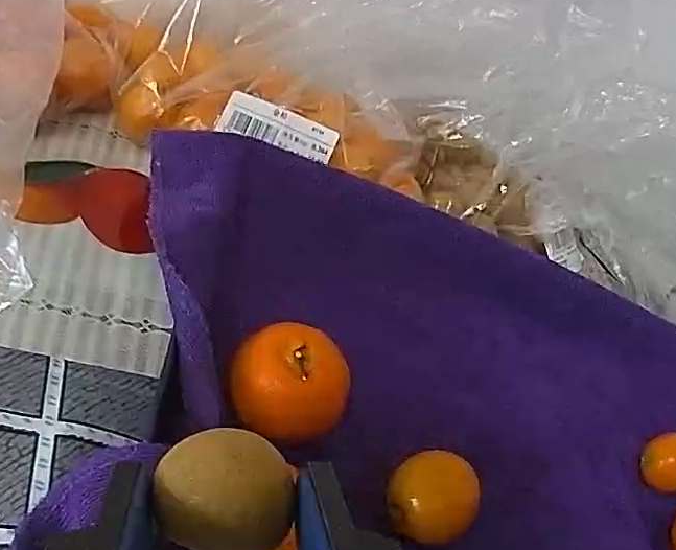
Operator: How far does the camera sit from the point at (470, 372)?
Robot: About 29.2 centimeters from the camera.
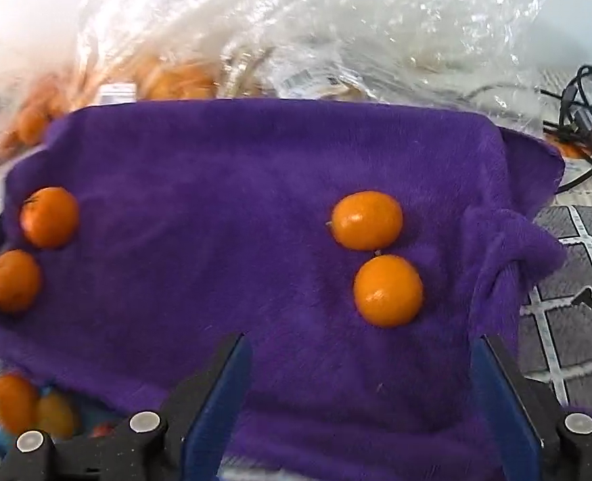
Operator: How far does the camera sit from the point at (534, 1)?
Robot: About 25.8 centimeters from the camera.
